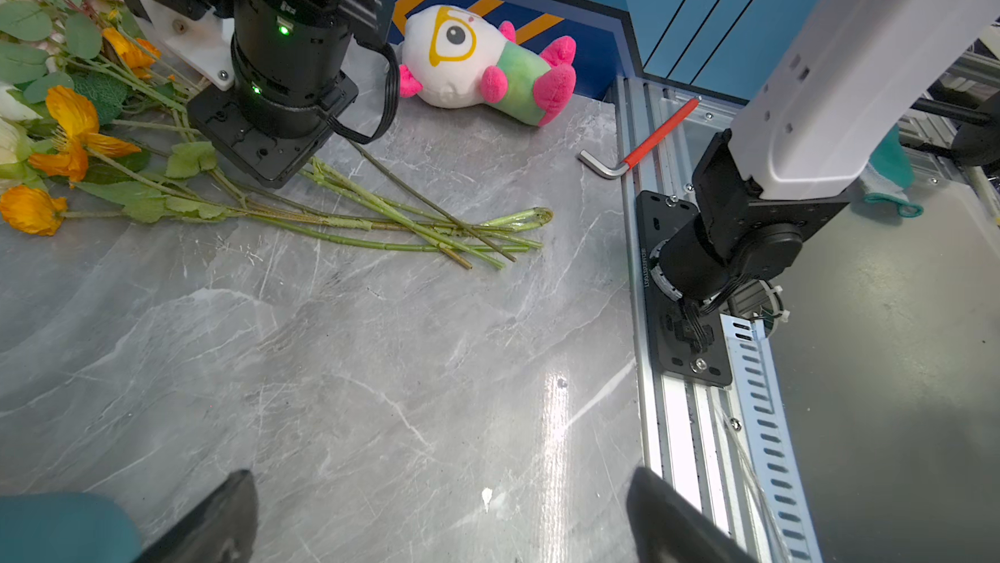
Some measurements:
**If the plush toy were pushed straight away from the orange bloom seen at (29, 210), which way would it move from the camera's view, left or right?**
right

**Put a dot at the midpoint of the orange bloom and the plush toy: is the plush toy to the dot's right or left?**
right

